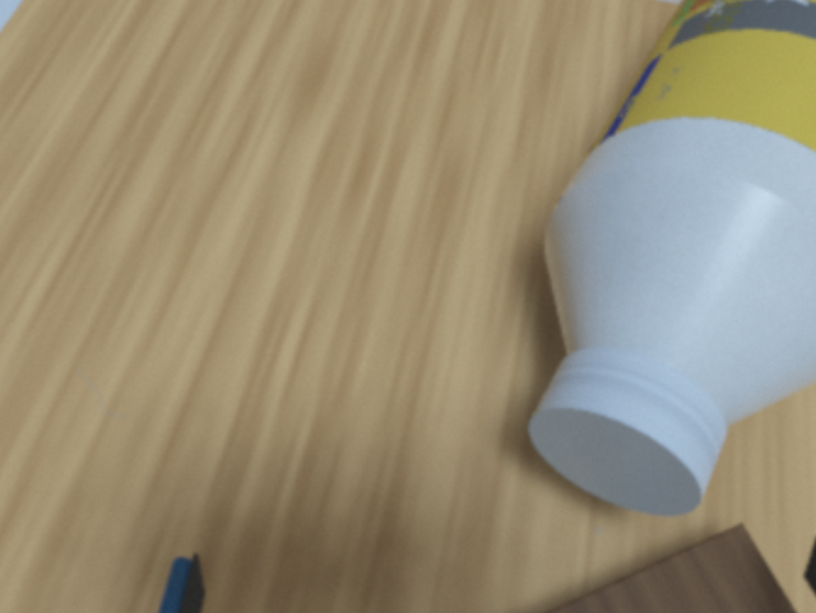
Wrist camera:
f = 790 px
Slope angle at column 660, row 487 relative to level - 90°
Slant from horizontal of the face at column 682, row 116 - 37°
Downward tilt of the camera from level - 60°
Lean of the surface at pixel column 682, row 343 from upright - 57°
